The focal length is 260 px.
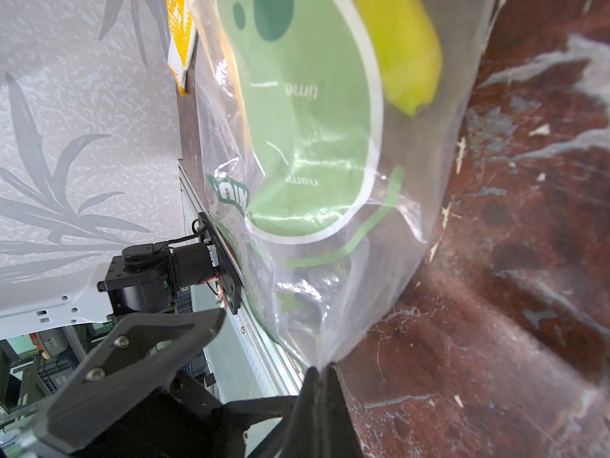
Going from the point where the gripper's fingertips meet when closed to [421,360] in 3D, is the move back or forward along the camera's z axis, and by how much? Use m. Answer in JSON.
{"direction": "forward", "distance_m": 0.038}

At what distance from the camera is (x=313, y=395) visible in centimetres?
7.7

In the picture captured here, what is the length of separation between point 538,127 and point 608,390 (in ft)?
0.260

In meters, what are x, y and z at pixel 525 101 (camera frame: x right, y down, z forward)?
(0.072, -0.039, 0.080)

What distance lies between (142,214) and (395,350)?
0.711 meters

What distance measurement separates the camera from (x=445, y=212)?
10.8 centimetres

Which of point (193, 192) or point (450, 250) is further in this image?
point (193, 192)

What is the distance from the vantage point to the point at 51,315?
335 millimetres

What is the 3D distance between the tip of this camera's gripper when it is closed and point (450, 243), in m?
0.075

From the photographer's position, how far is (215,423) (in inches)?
7.60

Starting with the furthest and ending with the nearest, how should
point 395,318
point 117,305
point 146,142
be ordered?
point 146,142
point 117,305
point 395,318

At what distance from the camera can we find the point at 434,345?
0.124 m

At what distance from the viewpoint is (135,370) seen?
12.7 centimetres

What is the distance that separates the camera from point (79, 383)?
127 millimetres

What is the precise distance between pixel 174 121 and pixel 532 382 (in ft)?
2.299

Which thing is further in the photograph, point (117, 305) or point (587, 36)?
point (117, 305)

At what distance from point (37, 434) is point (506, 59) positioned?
0.761 ft

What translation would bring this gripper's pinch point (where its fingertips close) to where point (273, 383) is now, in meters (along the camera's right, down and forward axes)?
(-0.045, 0.131, 0.233)

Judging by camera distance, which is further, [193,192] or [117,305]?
[193,192]

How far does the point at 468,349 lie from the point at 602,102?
93 millimetres

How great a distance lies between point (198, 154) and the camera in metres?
0.466

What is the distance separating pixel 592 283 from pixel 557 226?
0.059 feet

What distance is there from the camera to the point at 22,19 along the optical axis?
0.435 metres

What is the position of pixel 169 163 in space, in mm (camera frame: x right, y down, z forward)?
(-327, -148, 648)

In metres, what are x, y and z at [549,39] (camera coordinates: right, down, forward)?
(0.074, -0.053, 0.073)

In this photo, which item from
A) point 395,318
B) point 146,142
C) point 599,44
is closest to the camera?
point 599,44

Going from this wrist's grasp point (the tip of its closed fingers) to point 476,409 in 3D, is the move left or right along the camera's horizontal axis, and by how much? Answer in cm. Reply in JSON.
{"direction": "right", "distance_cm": 7.1}
